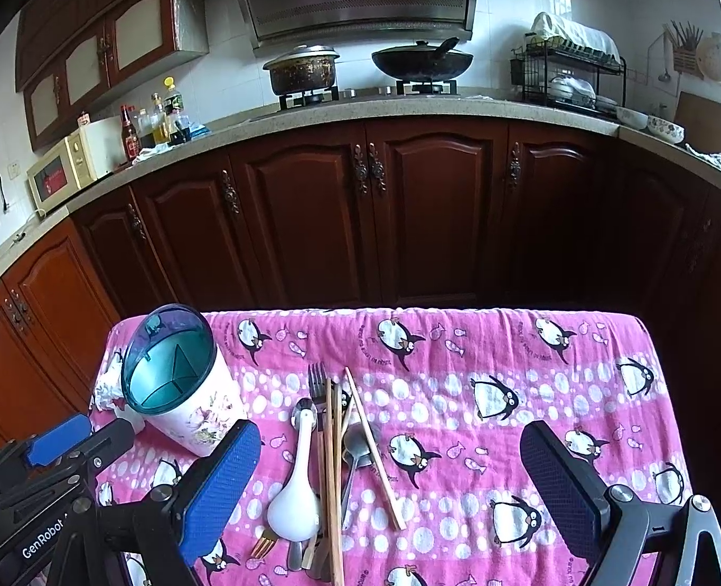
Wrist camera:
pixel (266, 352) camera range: 40 cm
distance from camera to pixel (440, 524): 23 cm
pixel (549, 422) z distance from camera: 29 cm
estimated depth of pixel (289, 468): 30 cm
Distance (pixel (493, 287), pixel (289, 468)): 98 cm
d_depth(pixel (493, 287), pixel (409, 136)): 28 cm
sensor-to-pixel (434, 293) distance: 112 cm
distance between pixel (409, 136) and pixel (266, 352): 70 cm
